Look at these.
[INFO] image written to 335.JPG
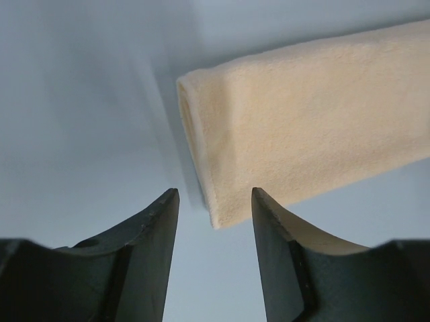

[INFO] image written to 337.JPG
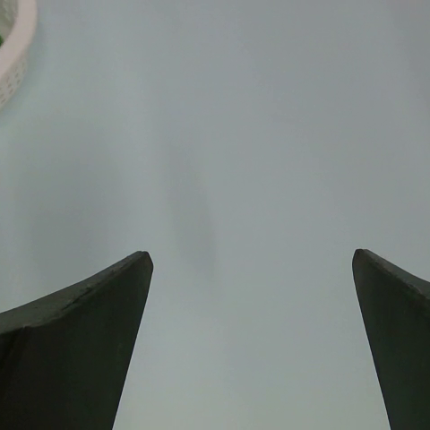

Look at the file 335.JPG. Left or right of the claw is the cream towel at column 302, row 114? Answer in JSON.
{"value": "right"}
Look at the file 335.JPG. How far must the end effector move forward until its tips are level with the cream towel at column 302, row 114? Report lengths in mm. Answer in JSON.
{"value_mm": 61}
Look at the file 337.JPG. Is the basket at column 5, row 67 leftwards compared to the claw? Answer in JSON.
{"value": true}
